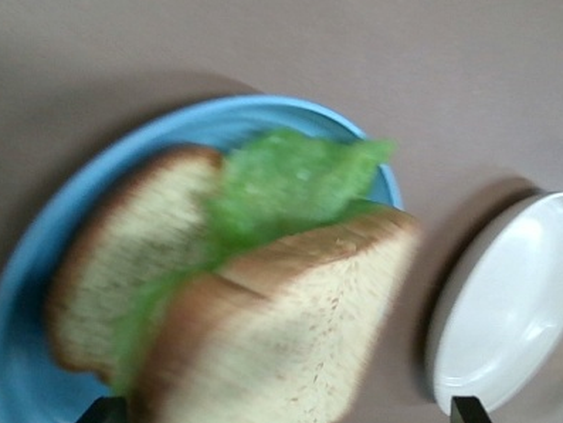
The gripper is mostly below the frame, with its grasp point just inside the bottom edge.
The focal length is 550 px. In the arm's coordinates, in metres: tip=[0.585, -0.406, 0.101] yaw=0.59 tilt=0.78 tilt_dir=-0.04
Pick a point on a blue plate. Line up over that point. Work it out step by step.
Blue plate: at (34, 399)
Going straight down, the gripper lands at: (264, 379)
Gap right in the image: about -0.060 m
Gap up in the image: about -0.037 m
Image right, in the arm's axes = (cos(yaw), sin(yaw)) = (cos(0.59), sin(0.59)) = (0.831, 0.556)
Image up, in the arm's axes = (-sin(yaw), cos(yaw)) = (-0.556, 0.831)
Move = gap right * image right + gap up * image up = -0.060 * (0.831, 0.556) + (-0.037) * (-0.556, 0.831) = (-0.029, -0.064) m
Target = tip + move = (0.585, -0.406) + (-0.029, -0.064) = (0.556, -0.470) m
Length of the move = sqrt((-0.029)^2 + (-0.064)^2) = 0.070 m
Lined up before the move (within 0.02 m)? 0.070 >= 0.02, so no
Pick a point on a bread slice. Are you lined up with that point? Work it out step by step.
Bread slice: at (145, 230)
Going straight down, the gripper lands at: (264, 379)
Gap right in the image: about -0.005 m
Gap up in the image: about 0.023 m
Image right, in the arm's axes = (cos(yaw), sin(yaw)) = (cos(0.59), sin(0.59)) = (0.831, 0.556)
Image up, in the arm's axes = (-sin(yaw), cos(yaw)) = (-0.556, 0.831)
Move = gap right * image right + gap up * image up = -0.005 * (0.831, 0.556) + 0.023 * (-0.556, 0.831) = (-0.017, 0.016) m
Target = tip + move = (0.585, -0.406) + (-0.017, 0.016) = (0.568, -0.390) m
Length of the move = sqrt((-0.017)^2 + 0.016^2) = 0.023 m
Lined up (within 0.02 m)? 0.023 >= 0.02, so no
